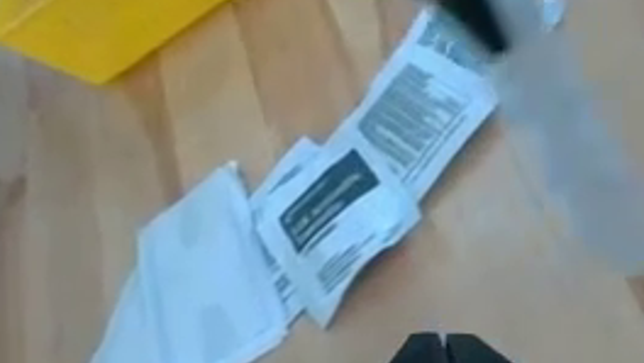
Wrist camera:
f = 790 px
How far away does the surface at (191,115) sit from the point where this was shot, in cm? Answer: Estimated at 35.1 centimeters.
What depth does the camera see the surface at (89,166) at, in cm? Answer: Its depth is about 37.8 centimeters.
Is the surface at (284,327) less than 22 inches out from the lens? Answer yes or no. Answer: Yes
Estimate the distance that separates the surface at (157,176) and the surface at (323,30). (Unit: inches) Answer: Roughly 3.6 inches.
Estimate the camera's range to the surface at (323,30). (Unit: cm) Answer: About 32.9 centimeters from the camera.
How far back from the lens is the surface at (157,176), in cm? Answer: It's about 34.2 centimeters away.
